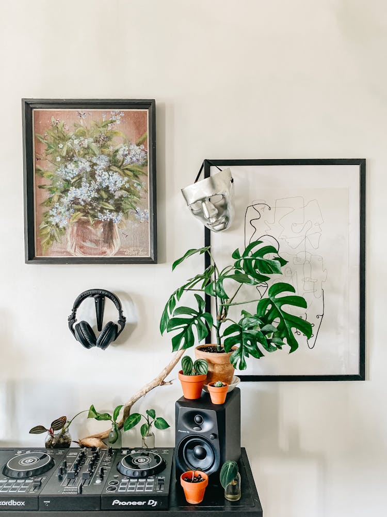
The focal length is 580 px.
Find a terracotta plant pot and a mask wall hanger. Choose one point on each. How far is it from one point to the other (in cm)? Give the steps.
Terracotta plant pot: pixel (216, 364), depth ≈ 185.0 cm
Mask wall hanger: pixel (211, 198), depth ≈ 189.6 cm
Offset across the image ≈ 53.2 cm
Depth offset = 189.6 − 185.0 = 4.6 cm
Total distance = √(offset across the image² + depth offset²) = √(53.2² + 4.6²) = 53.4 cm
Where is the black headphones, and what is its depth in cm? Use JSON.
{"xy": [86, 329], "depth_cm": 197.4}
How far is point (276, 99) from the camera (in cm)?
204.9
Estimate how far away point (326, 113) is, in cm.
205.2
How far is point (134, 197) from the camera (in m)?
2.03
